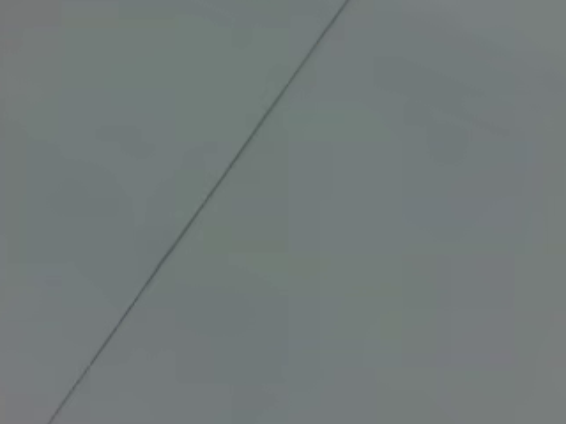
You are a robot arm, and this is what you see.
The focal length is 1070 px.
Query: What is the depth value of the surface at <349, 131> in inches?
Result: Estimated at 40.4 inches.
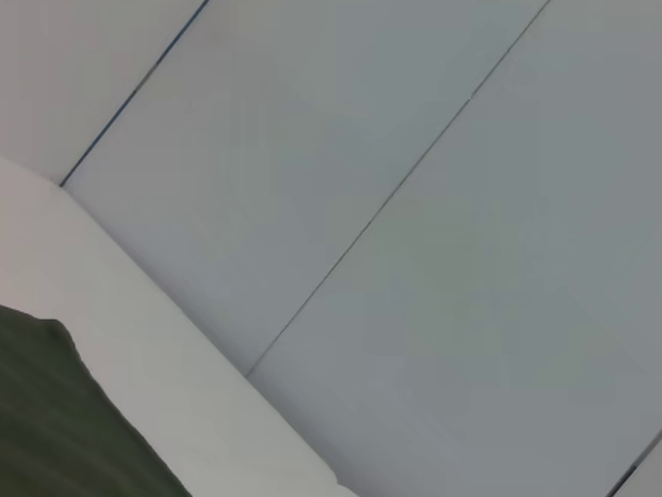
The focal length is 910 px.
Query: What is the depth value of the surface at <629, 488> in inches?
Result: Estimated at 34.2 inches.
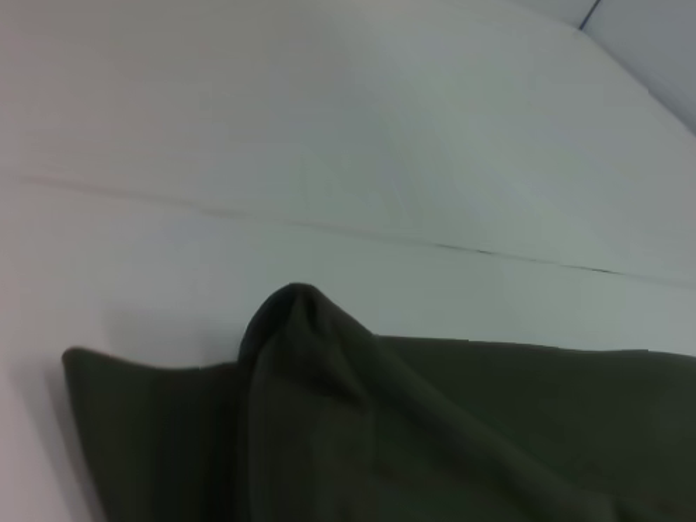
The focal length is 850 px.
Query: What is the depth value of the surface at <358, 343> in inches?
Result: Estimated at 14.2 inches.
